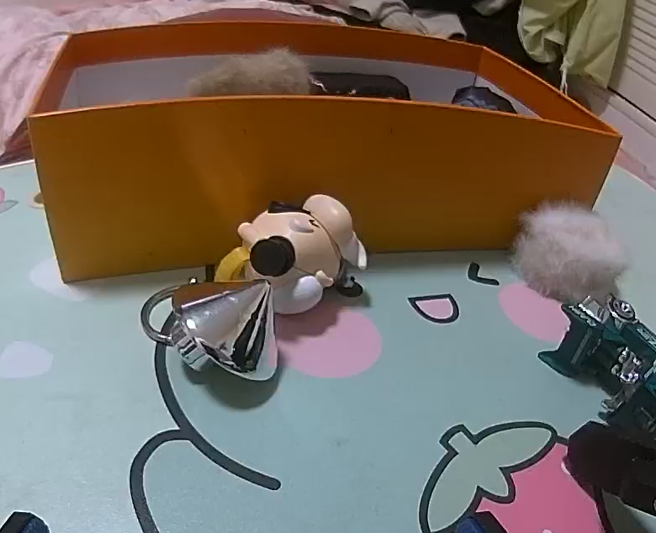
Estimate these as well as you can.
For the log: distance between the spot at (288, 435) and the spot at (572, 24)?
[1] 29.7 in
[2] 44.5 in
2
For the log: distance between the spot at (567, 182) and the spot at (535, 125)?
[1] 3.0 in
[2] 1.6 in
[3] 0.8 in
2
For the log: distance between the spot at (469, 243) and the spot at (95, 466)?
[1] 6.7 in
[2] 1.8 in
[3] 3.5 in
1
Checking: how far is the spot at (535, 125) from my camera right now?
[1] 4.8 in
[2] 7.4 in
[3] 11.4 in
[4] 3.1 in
2
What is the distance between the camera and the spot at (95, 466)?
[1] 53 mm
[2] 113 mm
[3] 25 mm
2
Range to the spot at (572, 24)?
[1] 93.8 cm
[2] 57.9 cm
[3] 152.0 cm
1
